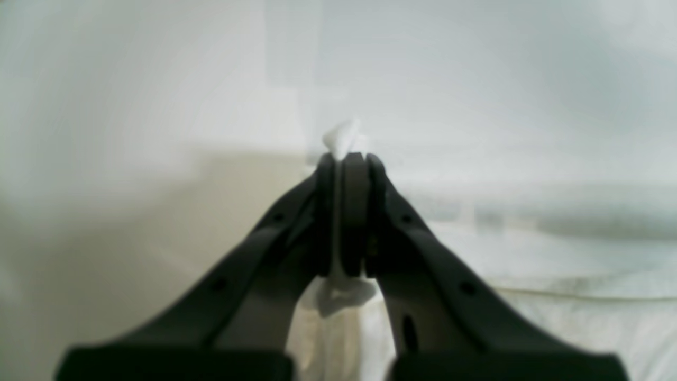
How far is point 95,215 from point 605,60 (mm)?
Estimated: 329 millimetres.

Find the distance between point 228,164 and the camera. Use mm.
Maybe 179 millimetres.

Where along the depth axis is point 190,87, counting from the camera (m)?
It's about 0.195 metres away.

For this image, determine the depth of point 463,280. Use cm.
Depth: 6.5 centimetres.

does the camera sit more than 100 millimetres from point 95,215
Yes.

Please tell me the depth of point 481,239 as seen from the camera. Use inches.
6.3 inches.

